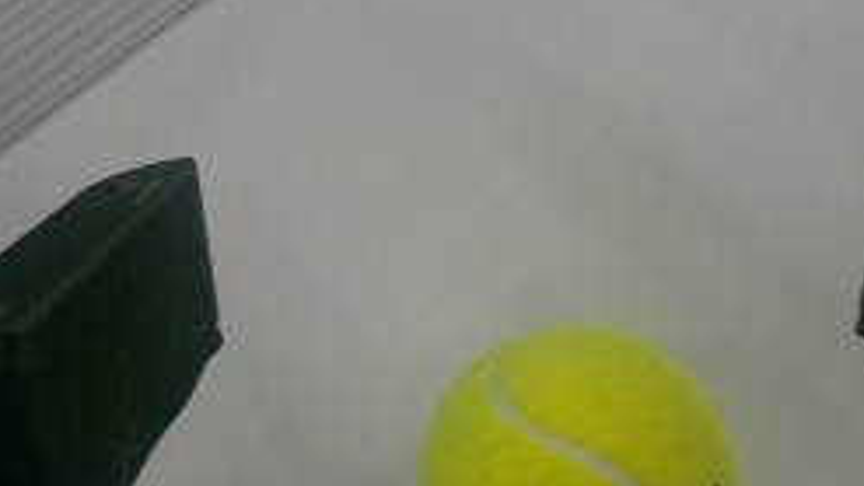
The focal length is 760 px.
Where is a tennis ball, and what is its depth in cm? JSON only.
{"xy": [575, 466], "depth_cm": 13.4}
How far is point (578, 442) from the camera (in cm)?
13.6
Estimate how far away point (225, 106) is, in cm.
27.3
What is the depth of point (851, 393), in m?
0.19
